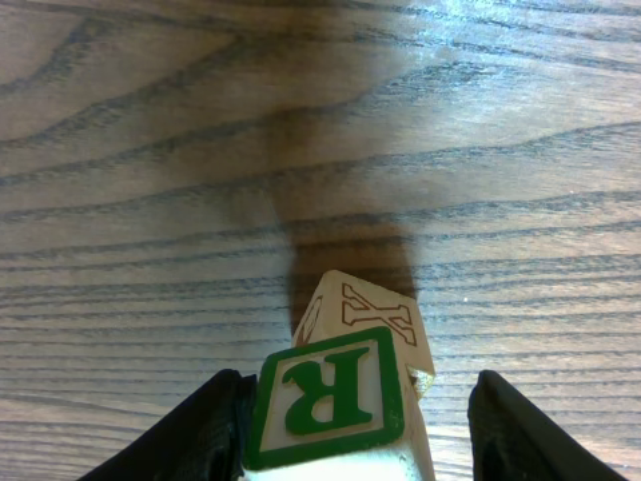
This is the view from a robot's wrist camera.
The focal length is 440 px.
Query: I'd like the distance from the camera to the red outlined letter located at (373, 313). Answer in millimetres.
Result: 112 millimetres
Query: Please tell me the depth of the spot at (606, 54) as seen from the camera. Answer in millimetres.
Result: 94 millimetres
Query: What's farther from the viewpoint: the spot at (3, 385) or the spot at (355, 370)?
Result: the spot at (3, 385)
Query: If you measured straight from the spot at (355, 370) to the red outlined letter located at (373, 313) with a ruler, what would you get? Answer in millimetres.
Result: 29 millimetres
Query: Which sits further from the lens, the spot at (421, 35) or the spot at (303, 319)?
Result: the spot at (303, 319)
